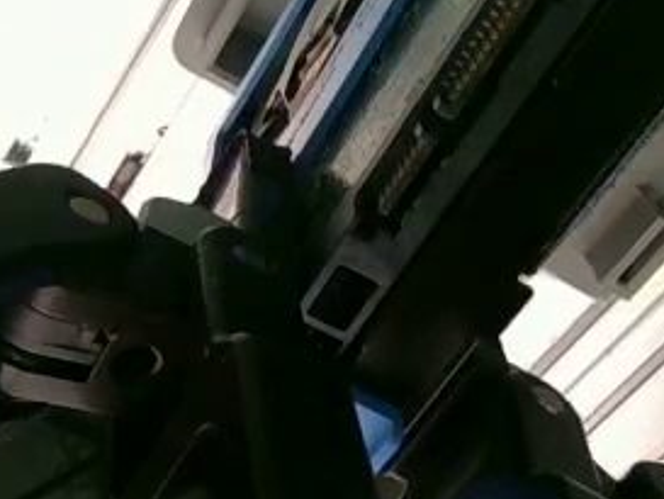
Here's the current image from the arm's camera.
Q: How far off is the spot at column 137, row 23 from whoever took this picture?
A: 36.0 cm.
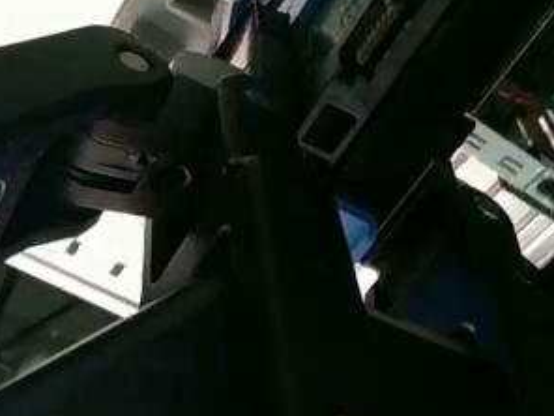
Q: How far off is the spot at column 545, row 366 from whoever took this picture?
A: 8.9 cm.
